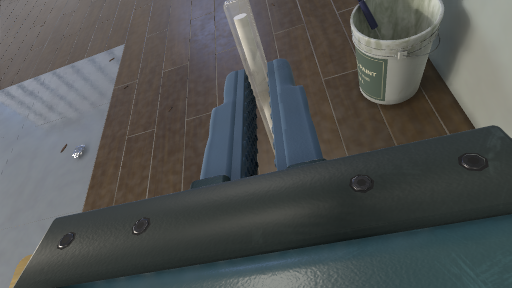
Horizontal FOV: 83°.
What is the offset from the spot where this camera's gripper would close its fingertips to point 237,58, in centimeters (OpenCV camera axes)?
(-12.1, -51.7, 171.5)

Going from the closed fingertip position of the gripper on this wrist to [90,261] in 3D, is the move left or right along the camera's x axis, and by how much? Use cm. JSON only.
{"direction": "left", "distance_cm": 3.9}

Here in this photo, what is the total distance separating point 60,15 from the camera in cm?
320.2

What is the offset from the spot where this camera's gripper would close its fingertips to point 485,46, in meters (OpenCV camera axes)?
(0.772, -0.297, 0.831)

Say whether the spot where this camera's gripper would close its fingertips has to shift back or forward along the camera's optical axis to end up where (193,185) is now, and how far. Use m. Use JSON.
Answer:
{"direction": "back", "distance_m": 0.063}

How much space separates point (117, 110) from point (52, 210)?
717 mm

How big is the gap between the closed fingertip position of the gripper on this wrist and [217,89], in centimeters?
166.4

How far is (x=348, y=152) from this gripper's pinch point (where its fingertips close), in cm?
120.8

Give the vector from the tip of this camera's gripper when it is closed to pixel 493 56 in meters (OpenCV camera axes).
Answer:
(0.777, -0.256, 0.804)

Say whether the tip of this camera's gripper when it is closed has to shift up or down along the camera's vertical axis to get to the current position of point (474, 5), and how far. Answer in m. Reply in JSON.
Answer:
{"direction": "up", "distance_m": 0.436}

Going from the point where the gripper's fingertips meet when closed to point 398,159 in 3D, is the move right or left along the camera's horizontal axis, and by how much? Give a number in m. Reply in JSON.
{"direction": "right", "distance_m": 0.027}

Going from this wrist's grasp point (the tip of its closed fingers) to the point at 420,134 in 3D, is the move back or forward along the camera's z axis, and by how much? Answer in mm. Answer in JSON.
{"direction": "forward", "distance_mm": 1077}

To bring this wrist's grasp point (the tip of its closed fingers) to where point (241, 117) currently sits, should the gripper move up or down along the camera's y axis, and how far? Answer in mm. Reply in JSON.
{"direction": "down", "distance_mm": 22}

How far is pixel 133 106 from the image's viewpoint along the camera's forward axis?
1937 mm

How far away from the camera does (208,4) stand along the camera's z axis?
7.661 feet

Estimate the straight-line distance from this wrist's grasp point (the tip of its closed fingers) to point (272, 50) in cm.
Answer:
174.2

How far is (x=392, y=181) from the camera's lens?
2.25 inches

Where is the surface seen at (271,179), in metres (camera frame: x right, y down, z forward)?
(0.004, 0.008, 0.067)

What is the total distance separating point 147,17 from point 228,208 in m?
2.879

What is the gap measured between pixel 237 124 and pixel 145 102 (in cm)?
196.7
